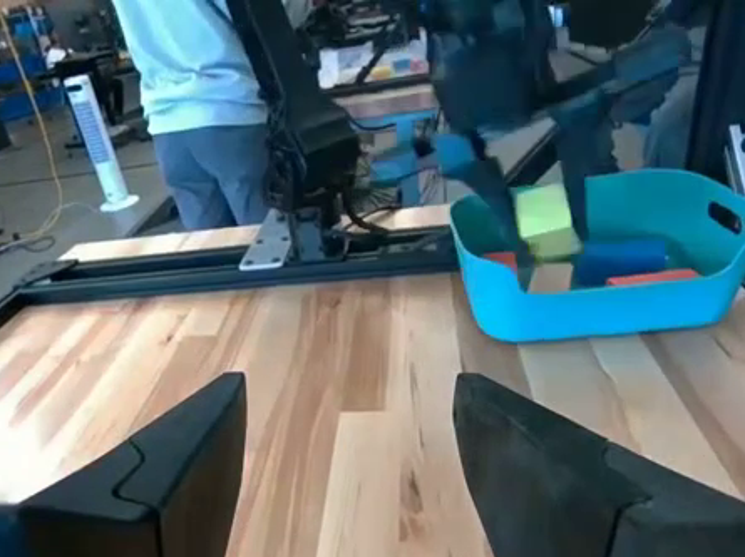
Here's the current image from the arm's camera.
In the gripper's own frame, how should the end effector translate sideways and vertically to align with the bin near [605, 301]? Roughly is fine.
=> right: 20 centimeters, down: 7 centimeters
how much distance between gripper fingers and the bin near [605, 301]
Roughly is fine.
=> 34 centimeters
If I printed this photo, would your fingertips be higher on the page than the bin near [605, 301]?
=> no
